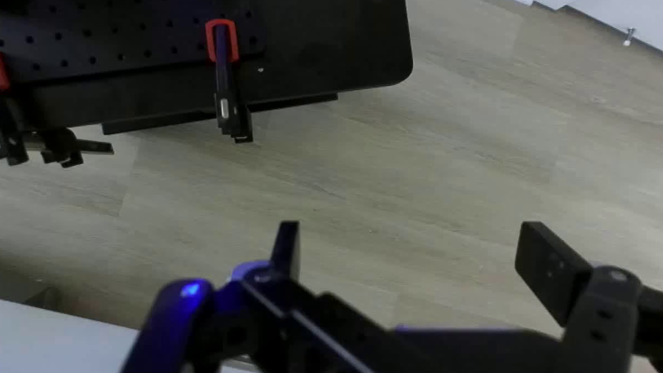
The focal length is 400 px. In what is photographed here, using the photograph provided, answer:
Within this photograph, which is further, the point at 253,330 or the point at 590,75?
the point at 590,75

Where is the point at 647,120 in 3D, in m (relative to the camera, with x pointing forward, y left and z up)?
(1.338, -1.043, 0.217)

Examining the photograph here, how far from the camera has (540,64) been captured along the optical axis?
127.6 centimetres

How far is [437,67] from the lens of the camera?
1233 mm

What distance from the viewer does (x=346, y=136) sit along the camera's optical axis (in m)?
1.210

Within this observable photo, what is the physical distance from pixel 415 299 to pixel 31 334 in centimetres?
105.1

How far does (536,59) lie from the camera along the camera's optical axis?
1.273 m

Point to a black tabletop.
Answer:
[335,46]

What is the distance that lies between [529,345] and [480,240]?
1285 mm

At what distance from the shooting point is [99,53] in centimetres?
52.9

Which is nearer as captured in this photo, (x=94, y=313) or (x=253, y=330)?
(x=253, y=330)

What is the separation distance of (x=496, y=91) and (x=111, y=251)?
123.3 centimetres

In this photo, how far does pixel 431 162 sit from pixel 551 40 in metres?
0.540

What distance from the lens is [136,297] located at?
3.774 feet

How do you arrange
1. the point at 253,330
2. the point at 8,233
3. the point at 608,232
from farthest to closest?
the point at 608,232
the point at 8,233
the point at 253,330

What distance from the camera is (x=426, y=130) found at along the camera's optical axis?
4.077ft

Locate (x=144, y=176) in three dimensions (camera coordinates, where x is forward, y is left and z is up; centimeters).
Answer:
(113.5, 52.3, 2.7)

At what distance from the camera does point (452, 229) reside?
1.277m
